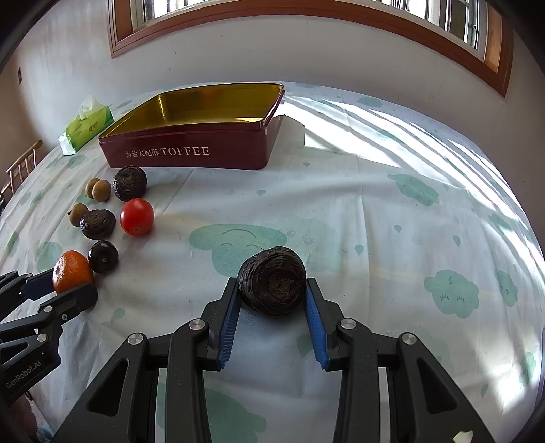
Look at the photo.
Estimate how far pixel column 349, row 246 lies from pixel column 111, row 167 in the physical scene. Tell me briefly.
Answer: Somewhere around 31.0 cm.
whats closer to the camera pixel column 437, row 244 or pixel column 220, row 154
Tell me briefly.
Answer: Going with pixel column 437, row 244.
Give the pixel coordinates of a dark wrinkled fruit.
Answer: column 271, row 285
